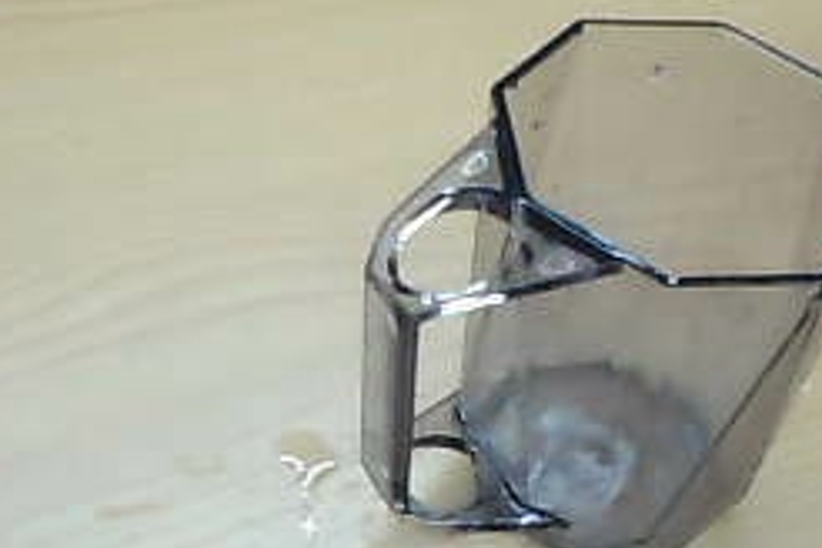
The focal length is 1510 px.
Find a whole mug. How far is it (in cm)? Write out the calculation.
Position in the image: (676, 195)
Edges: (475, 525), (737, 32)
Size in pixels = sqrt((737 - 475)^2 + (525 - 32)^2) = 558 px
Real size: about 12.8 cm
Depth = focal length * real size / size in pixels = 1510 * 12.8 / 558 = 34.6 cm
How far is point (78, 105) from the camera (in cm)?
44.0
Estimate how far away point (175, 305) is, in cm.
39.0
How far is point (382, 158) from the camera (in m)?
0.443
